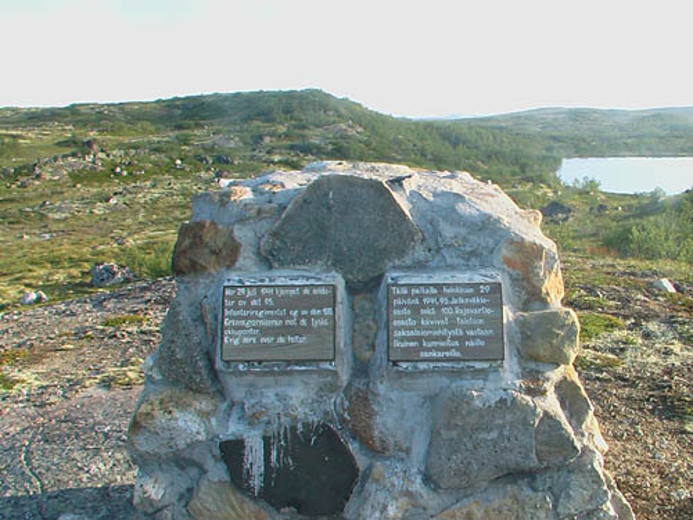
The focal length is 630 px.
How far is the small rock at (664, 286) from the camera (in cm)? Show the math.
Edges: (653, 283), (677, 291)
Real span ≈ 30.6 cm
Apparent span = √((677 − 653)² + (291 − 283)²) = 25 px
Distance = focal length × real span ÷ apparent span = 630 × 30.6 ÷ 25 = 771.1 cm
